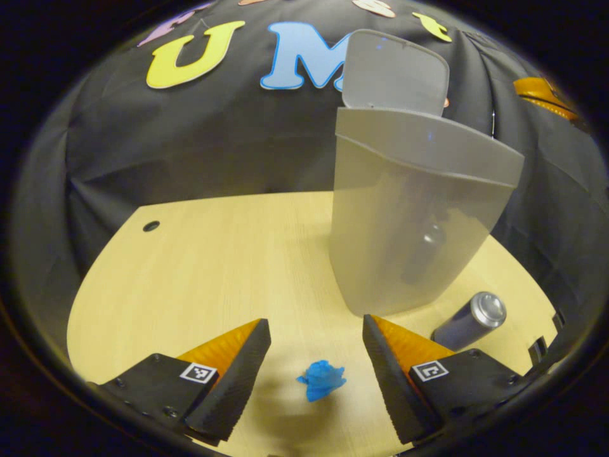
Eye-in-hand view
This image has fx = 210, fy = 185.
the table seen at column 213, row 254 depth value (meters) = 0.40
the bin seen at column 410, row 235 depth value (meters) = 0.16
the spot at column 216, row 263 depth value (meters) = 0.38
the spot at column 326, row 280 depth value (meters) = 0.35
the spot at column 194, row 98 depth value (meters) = 0.43
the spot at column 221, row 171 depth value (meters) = 0.59
